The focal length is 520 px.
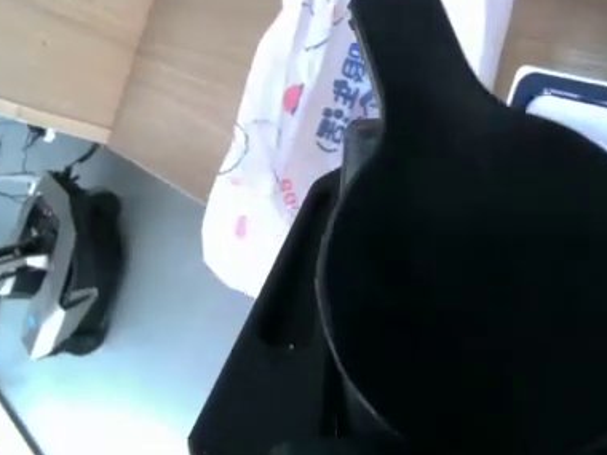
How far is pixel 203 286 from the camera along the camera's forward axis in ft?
5.544

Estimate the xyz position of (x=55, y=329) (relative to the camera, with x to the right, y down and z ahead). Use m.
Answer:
(-0.787, 0.328, 1.818)

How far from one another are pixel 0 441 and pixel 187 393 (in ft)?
3.675

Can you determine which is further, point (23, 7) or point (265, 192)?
point (23, 7)

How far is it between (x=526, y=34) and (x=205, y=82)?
0.380 meters

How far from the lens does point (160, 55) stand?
703 mm

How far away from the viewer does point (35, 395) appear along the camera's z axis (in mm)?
2421

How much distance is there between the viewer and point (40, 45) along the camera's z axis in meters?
0.683

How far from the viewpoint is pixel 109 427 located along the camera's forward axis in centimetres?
198.9

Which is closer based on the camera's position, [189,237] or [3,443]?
[189,237]

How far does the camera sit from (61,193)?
1868 mm

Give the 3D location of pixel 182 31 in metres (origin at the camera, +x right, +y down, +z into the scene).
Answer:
(-0.147, -0.245, 0.671)

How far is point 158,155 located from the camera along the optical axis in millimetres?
679

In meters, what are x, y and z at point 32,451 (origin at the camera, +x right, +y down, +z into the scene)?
(-1.081, 0.906, 2.311)

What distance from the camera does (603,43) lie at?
327 millimetres

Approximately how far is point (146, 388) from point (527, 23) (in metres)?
1.772

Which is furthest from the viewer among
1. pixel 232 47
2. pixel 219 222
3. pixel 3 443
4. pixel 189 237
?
pixel 3 443

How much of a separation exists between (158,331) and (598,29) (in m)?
1.715

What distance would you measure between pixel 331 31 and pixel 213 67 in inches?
8.27

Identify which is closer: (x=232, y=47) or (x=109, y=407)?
(x=232, y=47)

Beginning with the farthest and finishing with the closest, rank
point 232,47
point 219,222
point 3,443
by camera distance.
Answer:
point 3,443, point 232,47, point 219,222

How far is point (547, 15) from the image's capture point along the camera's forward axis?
358mm

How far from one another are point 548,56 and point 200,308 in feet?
4.833
